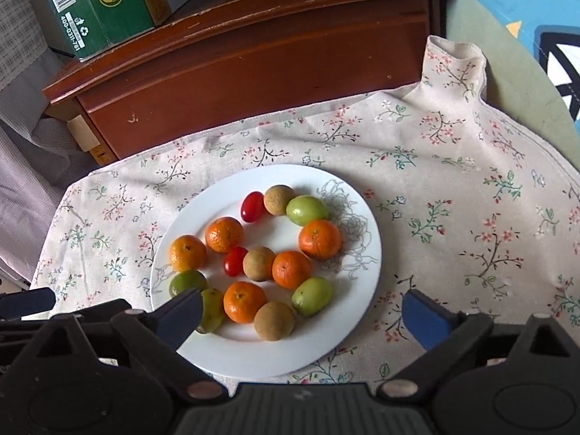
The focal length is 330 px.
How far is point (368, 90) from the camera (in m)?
0.374
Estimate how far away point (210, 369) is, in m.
0.219
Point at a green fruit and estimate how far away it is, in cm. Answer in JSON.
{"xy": [312, 296], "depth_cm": 23.0}
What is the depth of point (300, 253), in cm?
25.2
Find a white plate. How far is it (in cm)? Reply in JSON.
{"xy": [233, 352], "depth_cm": 22.9}
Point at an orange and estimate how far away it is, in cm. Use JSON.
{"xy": [243, 300], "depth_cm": 23.5}
